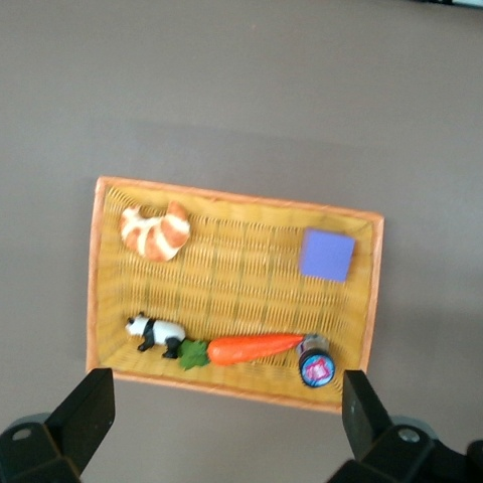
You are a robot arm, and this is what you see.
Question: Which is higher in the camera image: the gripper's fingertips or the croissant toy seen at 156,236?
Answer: The croissant toy seen at 156,236 is higher in the camera image.

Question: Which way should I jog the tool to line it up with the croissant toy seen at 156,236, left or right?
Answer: The croissant toy seen at 156,236? left.

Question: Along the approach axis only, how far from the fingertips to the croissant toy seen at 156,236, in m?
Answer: 0.388 meters forward.

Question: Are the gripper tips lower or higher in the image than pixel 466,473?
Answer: The gripper tips are higher in the image.

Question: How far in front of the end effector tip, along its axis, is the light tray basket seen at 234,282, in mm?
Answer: The light tray basket seen at 234,282: 430 millimeters.

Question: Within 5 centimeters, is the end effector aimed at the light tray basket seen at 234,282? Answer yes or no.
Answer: yes

